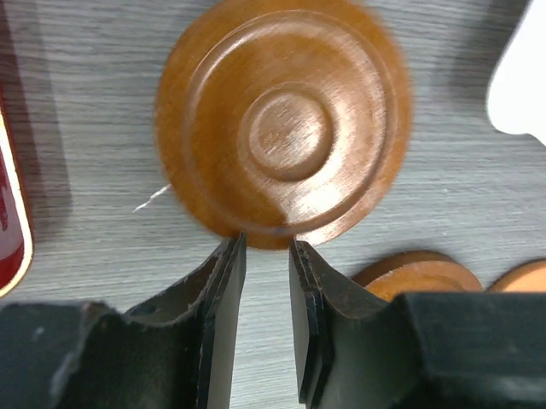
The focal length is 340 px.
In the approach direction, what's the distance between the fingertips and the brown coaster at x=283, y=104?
about 4.0 cm
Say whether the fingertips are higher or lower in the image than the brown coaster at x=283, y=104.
lower
